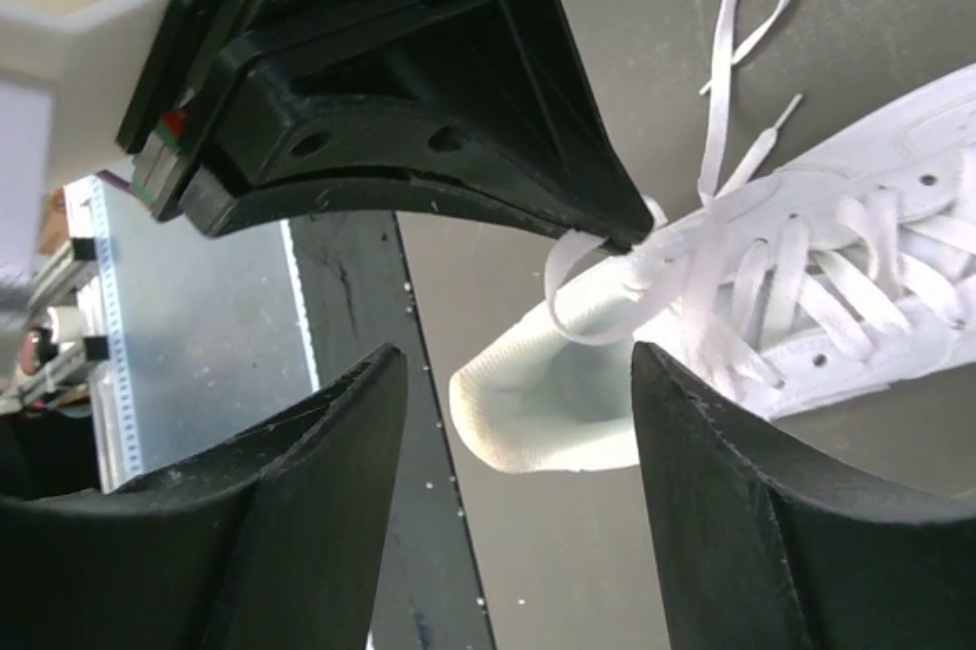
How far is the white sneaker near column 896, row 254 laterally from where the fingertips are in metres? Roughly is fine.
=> The left/right gap between the gripper fingers and the white sneaker near column 896, row 254 measures 0.11 metres right.
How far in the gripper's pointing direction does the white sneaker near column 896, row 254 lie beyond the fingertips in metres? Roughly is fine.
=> The fingertips would draw even with the white sneaker near column 896, row 254 after a forward move of 0.04 metres.
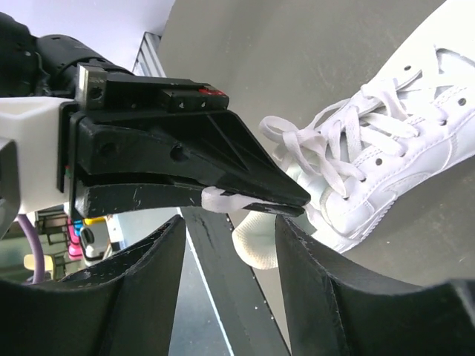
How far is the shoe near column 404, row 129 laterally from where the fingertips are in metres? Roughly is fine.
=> The left/right gap between the gripper fingers and the shoe near column 404, row 129 measures 0.10 metres right.
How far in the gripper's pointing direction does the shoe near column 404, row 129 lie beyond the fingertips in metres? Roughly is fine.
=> The fingertips would draw even with the shoe near column 404, row 129 after a forward move of 0.04 metres.
